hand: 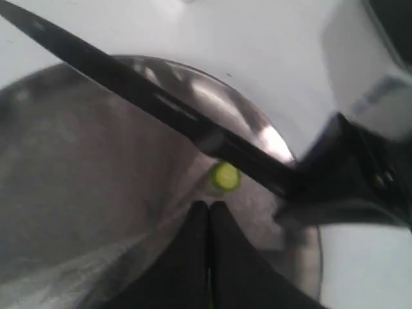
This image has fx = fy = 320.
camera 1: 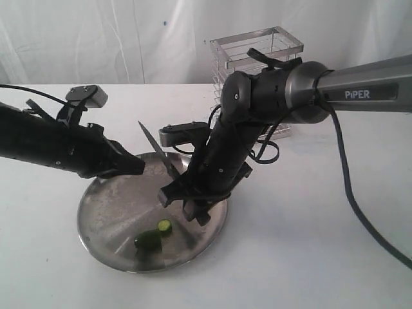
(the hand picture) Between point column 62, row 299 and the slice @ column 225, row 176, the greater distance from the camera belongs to the slice @ column 225, row 176.
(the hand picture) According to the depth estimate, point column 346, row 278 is 266 mm from the camera.
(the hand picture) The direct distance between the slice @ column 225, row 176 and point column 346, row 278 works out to 134 mm.
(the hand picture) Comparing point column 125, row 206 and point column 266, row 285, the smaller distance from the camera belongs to point column 266, row 285.
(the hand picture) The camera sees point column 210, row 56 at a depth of 305 mm.
